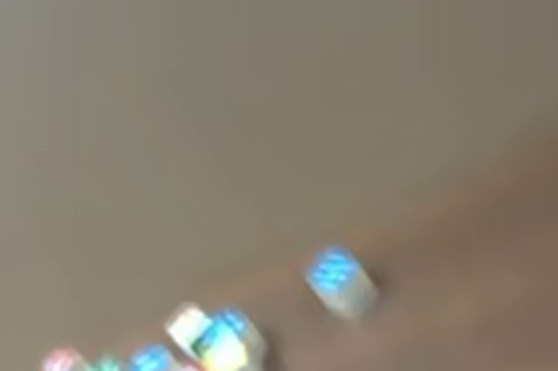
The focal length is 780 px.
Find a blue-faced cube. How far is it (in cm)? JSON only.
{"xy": [336, 276], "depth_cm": 56.3}
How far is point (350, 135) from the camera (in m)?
0.634
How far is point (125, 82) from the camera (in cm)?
63.5
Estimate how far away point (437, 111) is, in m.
0.615
